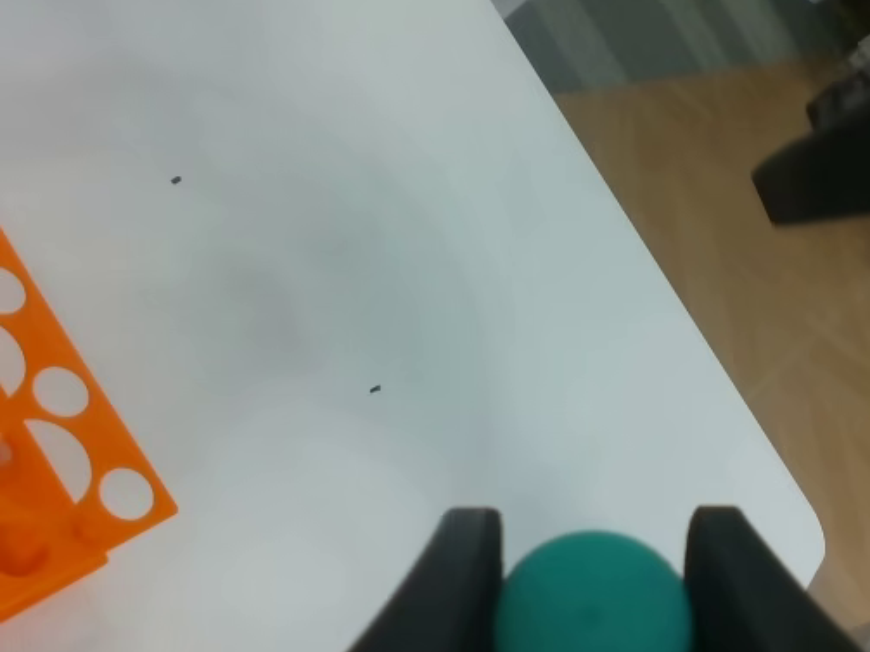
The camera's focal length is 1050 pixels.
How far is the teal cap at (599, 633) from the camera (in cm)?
10.8
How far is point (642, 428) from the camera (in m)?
0.605
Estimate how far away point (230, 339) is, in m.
0.415
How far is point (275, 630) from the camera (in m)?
0.369
